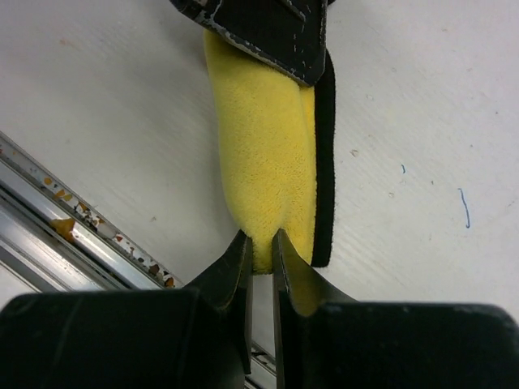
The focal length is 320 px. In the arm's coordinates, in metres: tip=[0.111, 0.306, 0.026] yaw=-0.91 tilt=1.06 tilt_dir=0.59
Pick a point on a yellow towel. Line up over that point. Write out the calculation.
Yellow towel: pixel (263, 146)
Going straight down, the gripper lands at: (259, 239)
Gap right in the picture ≈ -0.002 m
Gap up in the picture ≈ 0.038 m
Picture right, in the arm's axes = (cos(yaw), sin(yaw)) = (cos(-0.91), sin(-0.91)) = (0.614, -0.790)
Picture up, in the arm's axes = (-sin(yaw), cos(yaw)) = (0.790, 0.614)
Move = gap right * picture right + gap up * picture up = -0.002 * (0.614, -0.790) + 0.038 * (0.790, 0.614) = (0.029, 0.025) m
Target = tip + move = (0.111, 0.306) + (0.029, 0.025) = (0.140, 0.331) m
Distance to move = sqrt(0.029^2 + 0.025^2) = 0.038 m
Already lined up (within 0.02 m)? 0.038 >= 0.02, so no
